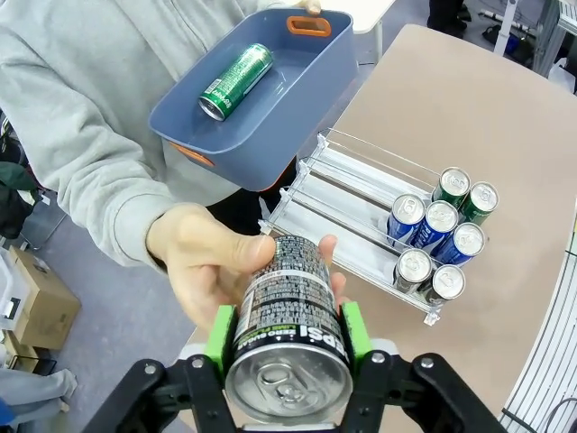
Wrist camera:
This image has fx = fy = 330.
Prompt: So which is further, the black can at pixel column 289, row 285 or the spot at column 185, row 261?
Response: spot at column 185, row 261

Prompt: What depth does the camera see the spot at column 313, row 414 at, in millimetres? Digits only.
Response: 117

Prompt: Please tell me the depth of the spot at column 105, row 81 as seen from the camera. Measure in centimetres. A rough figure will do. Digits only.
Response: 37

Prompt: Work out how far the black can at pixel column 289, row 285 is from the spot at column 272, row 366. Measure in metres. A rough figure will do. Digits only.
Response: 0.04

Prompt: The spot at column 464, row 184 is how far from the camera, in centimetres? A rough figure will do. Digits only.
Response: 46

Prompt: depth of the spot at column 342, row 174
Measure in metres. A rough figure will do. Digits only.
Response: 0.67

